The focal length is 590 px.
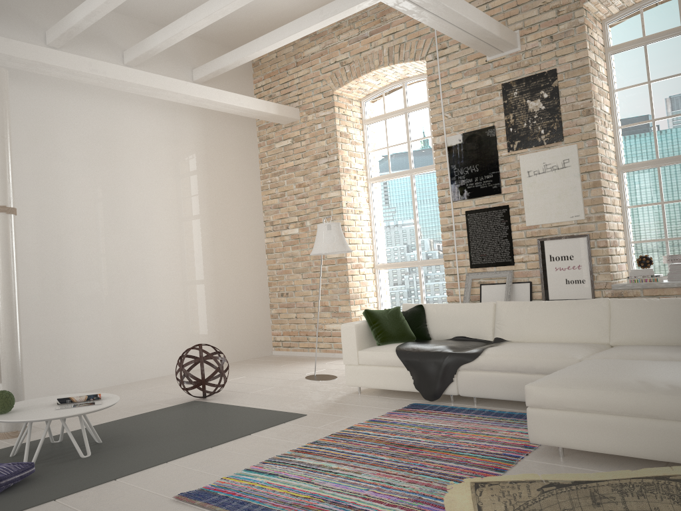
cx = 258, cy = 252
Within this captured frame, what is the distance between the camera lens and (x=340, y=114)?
844 cm

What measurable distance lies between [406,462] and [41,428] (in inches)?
127

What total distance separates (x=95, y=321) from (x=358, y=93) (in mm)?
4842

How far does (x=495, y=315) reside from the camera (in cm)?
548

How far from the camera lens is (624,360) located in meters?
3.88

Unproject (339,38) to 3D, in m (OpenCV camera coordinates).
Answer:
(1.13, -2.99, 8.27)

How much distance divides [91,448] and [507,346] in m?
3.36

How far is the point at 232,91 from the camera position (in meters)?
9.12

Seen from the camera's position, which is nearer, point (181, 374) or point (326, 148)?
point (181, 374)

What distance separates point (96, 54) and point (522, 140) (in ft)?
17.0

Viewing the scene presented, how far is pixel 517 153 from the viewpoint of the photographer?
6570 millimetres

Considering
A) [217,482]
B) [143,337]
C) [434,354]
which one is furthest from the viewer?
[143,337]

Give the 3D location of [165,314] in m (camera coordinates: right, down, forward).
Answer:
(-1.23, 0.82, 7.88)

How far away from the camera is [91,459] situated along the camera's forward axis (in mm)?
4002

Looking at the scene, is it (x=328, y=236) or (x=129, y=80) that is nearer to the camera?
(x=328, y=236)

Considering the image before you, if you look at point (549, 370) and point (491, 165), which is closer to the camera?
point (549, 370)

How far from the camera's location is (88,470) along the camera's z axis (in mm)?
3744

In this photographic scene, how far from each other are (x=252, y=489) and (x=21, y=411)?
1.86 metres

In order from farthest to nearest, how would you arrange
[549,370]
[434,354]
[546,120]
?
[546,120] > [434,354] > [549,370]

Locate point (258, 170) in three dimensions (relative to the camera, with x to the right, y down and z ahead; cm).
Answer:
(-1, -129, 937)

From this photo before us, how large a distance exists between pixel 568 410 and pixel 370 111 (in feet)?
20.3

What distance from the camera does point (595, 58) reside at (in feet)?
20.5

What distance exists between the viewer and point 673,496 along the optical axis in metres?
2.39
